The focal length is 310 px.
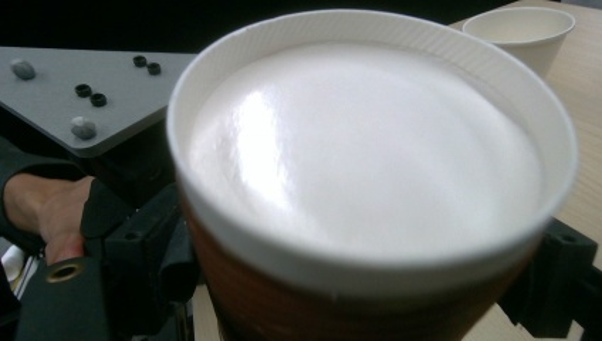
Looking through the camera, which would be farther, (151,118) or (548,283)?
(151,118)

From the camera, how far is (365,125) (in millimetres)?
67

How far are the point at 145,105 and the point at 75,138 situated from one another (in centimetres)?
2.3

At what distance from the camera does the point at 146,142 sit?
0.122 m

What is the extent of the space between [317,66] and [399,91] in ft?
0.071

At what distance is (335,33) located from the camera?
0.087 metres

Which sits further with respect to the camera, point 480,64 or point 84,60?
point 84,60

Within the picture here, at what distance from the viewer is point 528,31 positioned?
27.2 centimetres

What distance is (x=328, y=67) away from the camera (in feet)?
0.260

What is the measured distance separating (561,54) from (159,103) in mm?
459

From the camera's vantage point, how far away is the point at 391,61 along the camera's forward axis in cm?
8.2

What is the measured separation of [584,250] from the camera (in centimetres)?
6.3

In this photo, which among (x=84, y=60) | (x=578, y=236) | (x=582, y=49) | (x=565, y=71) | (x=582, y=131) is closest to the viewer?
(x=578, y=236)

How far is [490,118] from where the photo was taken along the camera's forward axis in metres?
0.069

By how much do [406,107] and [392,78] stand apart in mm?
11

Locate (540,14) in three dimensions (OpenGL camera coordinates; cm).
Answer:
(20.6, 13.4, -26.3)

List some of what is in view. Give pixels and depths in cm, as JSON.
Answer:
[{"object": "brown cup", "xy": [369, 164], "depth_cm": 6.0}]

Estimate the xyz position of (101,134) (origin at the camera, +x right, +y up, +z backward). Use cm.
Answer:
(-6.3, 1.1, -9.8)
